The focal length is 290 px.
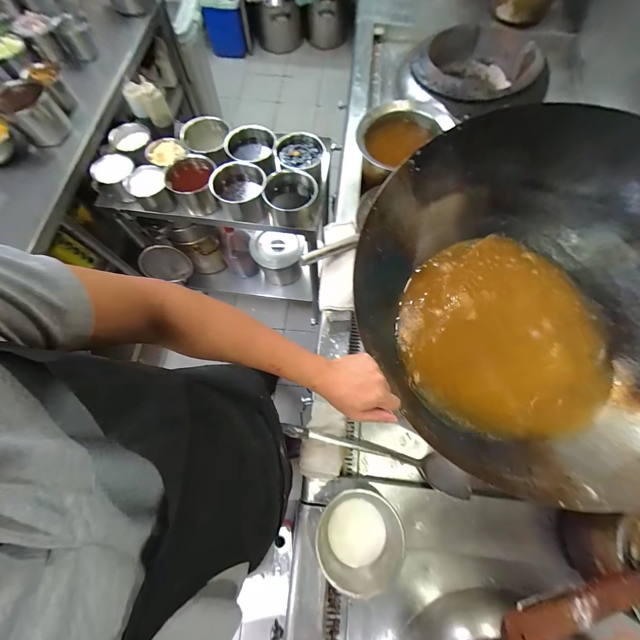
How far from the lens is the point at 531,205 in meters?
0.63

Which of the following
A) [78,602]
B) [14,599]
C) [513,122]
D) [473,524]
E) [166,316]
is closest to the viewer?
[14,599]

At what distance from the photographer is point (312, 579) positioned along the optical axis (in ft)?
1.86

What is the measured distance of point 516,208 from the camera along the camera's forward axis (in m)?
0.64

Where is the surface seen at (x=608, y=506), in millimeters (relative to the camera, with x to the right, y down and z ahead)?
(445, 288, 444)

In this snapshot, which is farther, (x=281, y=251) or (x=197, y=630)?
(x=281, y=251)

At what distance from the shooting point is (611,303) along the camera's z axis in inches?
24.24

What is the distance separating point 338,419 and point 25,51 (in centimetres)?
153.3

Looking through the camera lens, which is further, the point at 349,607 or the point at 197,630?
the point at 349,607

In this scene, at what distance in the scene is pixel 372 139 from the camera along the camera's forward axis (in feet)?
2.87

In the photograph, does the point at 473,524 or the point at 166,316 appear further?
the point at 473,524

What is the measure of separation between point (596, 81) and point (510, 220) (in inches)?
41.18

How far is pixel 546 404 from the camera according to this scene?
0.58m

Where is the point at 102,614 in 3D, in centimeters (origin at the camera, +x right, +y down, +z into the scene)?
(-12.8, 17.3, 16.9)

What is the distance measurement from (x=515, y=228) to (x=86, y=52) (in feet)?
5.05

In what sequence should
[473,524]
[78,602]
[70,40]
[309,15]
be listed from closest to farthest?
[78,602] < [473,524] < [70,40] < [309,15]

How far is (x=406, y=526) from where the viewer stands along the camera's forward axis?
62.9 cm

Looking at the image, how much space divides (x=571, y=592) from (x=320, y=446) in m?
0.45

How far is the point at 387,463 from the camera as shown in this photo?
0.72 meters

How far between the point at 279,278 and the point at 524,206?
0.97m

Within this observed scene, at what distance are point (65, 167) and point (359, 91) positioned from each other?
1.03 meters

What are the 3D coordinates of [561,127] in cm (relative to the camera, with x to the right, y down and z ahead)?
(44.3, -35.4, 52.9)

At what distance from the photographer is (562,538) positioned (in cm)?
60.5
